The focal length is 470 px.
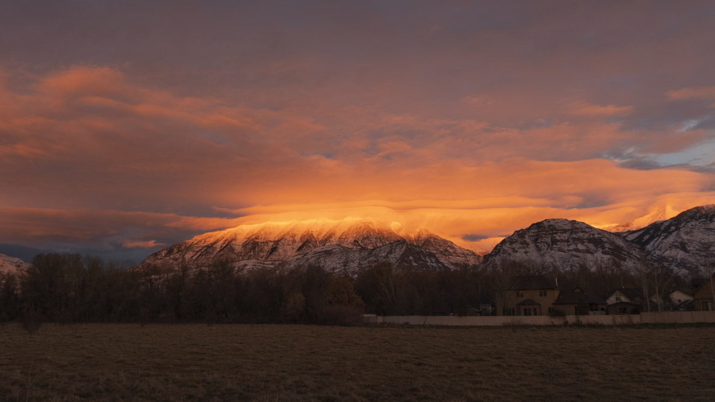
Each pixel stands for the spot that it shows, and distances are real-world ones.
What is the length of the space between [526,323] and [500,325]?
306 centimetres

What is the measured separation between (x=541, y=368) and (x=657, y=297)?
243 ft

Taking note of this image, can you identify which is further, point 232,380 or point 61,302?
point 61,302

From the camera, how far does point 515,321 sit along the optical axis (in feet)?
191

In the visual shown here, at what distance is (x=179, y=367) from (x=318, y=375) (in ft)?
22.0

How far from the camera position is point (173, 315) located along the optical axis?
241 ft

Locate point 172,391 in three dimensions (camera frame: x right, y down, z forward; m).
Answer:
(-6.10, 6.30, 15.01)

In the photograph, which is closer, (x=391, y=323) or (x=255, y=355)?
(x=255, y=355)

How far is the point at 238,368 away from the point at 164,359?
5.32m

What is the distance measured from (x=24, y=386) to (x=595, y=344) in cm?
3263

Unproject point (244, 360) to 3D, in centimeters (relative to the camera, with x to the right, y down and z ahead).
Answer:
(-575, 811, 2327)

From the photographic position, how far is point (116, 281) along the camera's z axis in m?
74.1

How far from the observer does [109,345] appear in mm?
30553

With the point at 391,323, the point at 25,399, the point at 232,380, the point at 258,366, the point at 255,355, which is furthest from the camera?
the point at 391,323

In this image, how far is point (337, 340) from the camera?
37496 mm

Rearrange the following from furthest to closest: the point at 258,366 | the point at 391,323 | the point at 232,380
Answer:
the point at 391,323
the point at 258,366
the point at 232,380

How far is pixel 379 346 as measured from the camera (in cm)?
3207

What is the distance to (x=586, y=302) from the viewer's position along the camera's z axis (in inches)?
3187

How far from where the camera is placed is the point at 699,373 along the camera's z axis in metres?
18.7

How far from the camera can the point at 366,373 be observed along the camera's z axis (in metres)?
19.1

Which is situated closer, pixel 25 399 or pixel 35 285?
pixel 25 399

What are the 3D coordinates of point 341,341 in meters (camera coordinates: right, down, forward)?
(-1.32, 10.86, 35.61)

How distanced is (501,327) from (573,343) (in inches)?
886
